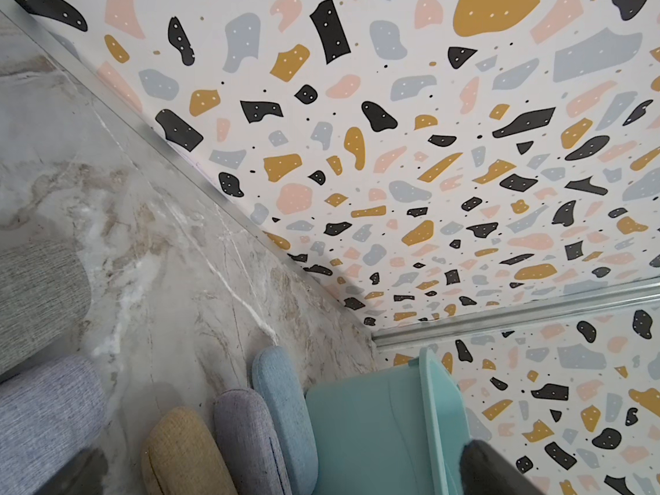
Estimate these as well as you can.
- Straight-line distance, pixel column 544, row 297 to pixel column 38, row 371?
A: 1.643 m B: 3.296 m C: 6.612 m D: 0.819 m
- D: 0.819 m
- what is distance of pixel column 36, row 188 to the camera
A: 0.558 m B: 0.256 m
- B: 0.256 m
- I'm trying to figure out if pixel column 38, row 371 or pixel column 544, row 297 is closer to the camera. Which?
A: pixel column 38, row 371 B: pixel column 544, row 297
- A: pixel column 38, row 371
